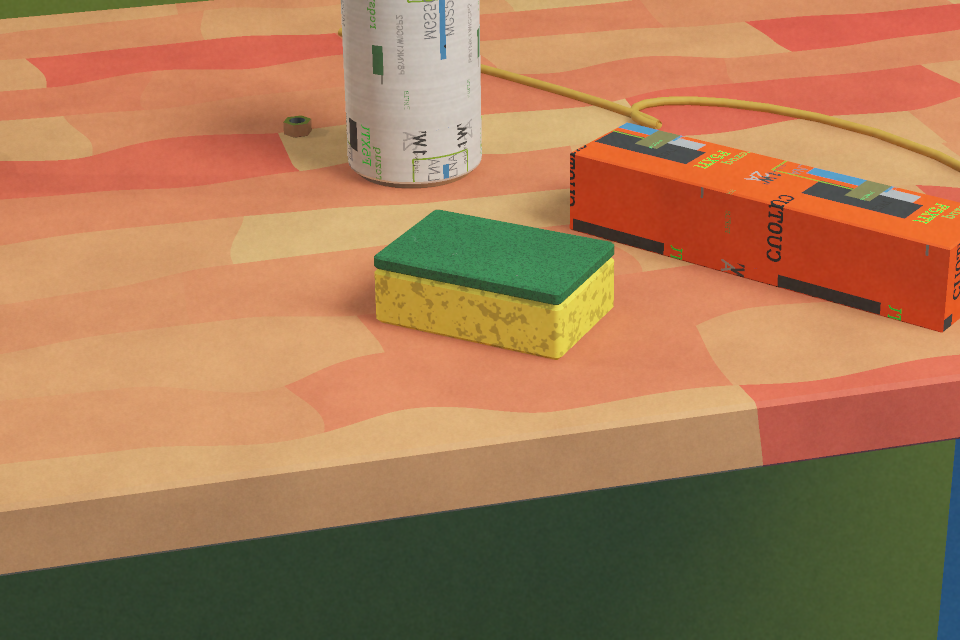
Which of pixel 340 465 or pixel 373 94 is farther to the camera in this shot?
pixel 373 94

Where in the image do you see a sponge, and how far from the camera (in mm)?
(495, 283), 865 mm

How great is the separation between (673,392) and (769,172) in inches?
5.79

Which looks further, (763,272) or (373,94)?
(373,94)

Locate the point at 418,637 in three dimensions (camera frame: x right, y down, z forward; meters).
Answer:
(-0.051, 0.261, 1.760)

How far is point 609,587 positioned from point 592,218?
0.856 m

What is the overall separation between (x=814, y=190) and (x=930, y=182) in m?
0.129

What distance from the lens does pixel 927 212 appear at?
90.1 centimetres

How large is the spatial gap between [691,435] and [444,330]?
118 millimetres

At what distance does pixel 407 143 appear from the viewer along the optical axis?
1020mm

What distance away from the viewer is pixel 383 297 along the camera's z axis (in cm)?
89.4

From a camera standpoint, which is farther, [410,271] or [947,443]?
[947,443]

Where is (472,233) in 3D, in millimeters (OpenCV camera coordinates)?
(-3, -37, 907)

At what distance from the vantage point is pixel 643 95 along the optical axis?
1.146 m

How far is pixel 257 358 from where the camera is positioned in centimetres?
87.4

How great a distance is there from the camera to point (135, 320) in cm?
90.8

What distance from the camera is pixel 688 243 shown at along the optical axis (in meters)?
0.947

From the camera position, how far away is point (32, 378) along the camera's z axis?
2.827 feet
